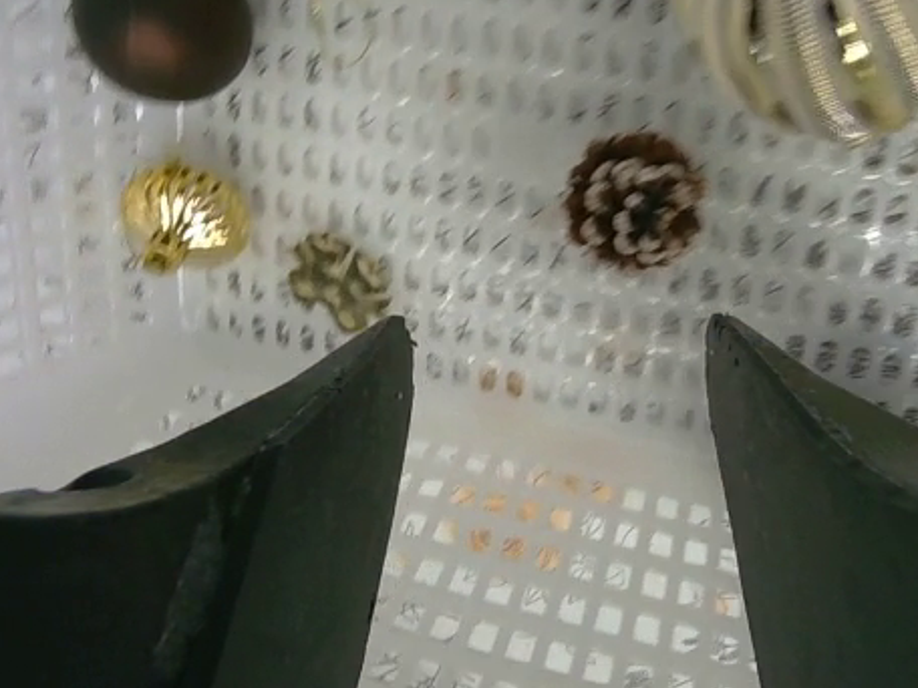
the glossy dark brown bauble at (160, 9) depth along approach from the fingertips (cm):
10.2
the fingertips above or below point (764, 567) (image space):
above
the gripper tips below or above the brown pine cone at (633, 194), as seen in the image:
below
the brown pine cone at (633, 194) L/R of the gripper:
right
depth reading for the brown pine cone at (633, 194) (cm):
21.5
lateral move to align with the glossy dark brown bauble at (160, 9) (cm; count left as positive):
+10.6
